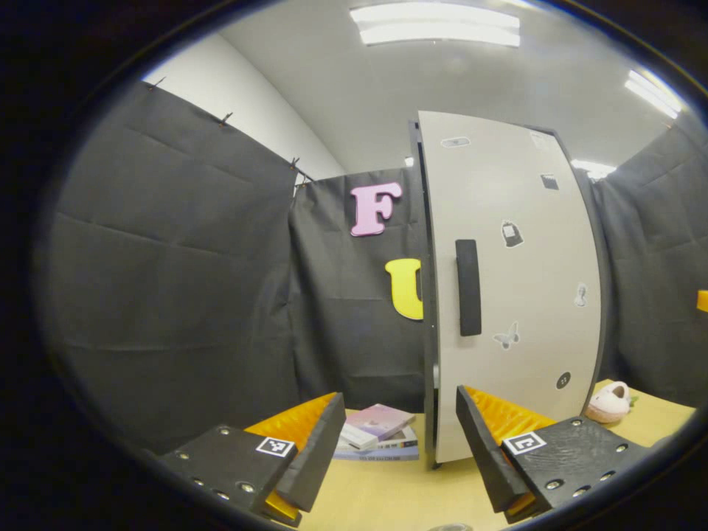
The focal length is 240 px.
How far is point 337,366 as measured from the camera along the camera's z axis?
104.5 centimetres

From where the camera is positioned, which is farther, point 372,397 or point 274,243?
point 274,243

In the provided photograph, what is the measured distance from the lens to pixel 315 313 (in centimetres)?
115.4

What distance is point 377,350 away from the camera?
3.323 ft

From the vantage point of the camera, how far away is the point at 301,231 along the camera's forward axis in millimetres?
1337

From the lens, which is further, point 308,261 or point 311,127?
point 311,127

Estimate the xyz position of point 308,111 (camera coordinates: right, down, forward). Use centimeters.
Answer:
(-64.5, -207.3, 223.3)

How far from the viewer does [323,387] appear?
41.21 inches

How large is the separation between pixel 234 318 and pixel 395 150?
3170 mm

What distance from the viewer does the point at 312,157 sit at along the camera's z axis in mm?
2496

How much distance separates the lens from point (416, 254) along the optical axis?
1.147 meters

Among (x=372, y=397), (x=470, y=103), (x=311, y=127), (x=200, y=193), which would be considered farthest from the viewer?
(x=311, y=127)

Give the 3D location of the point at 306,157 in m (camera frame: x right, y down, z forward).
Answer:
(-0.585, -1.371, 2.380)

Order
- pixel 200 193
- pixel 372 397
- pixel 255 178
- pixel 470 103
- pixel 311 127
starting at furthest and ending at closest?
pixel 311 127 → pixel 470 103 → pixel 255 178 → pixel 372 397 → pixel 200 193

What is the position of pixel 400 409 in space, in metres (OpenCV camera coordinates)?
(0.186, 0.769, 0.897)

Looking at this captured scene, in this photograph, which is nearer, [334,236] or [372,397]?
[372,397]

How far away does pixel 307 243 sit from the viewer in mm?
1305

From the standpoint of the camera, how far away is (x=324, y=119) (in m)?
2.382

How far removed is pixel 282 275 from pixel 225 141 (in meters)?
0.867

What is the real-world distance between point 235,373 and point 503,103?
345.8 cm

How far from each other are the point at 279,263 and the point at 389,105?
235.1cm

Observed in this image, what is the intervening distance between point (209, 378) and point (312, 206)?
1.201 meters

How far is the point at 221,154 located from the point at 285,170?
1.794ft
